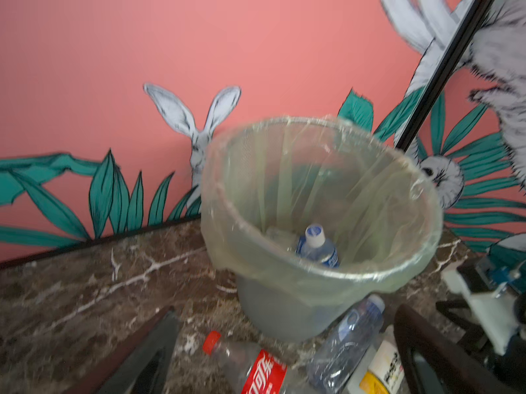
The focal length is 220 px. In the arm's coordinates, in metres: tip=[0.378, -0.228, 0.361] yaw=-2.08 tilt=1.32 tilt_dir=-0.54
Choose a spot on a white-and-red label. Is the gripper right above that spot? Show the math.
White-and-red label: at (267, 375)
Spot straight below the gripper: below the picture
Offset right in the picture ≈ 0.019 m
Offset up in the picture ≈ 0.036 m
Picture right, in the arm's axes = (cos(yaw), sin(yaw)) = (cos(-2.08), sin(-2.08)) = (-0.487, -0.873)
Picture up, in the arm's axes = (-sin(yaw), cos(yaw)) = (0.873, -0.487)
Move = offset right * picture right + offset up * picture up = 0.019 * (-0.487, -0.873) + 0.036 * (0.873, -0.487) = (0.022, -0.034) m
New position = tip + move = (0.378, -0.228) + (0.022, -0.034) = (0.400, -0.262) m
Length of the move = sqrt(0.022^2 + (-0.034)^2) = 0.040 m
Lined up (within 0.02 m)? 0.040 >= 0.02, so no
